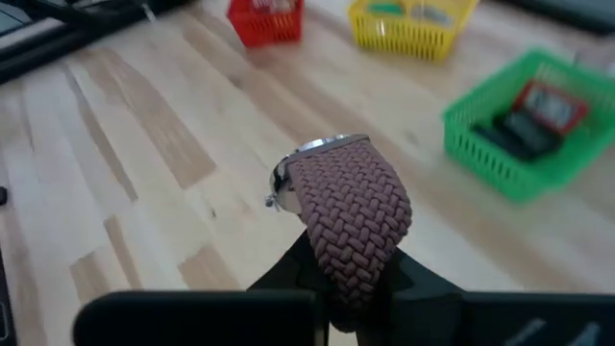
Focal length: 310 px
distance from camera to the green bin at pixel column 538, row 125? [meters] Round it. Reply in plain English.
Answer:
About 0.31 m.
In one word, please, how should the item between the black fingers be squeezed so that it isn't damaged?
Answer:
Gently
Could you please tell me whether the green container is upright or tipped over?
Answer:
Upright
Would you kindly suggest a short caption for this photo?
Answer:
Woven band held above a wooden surface
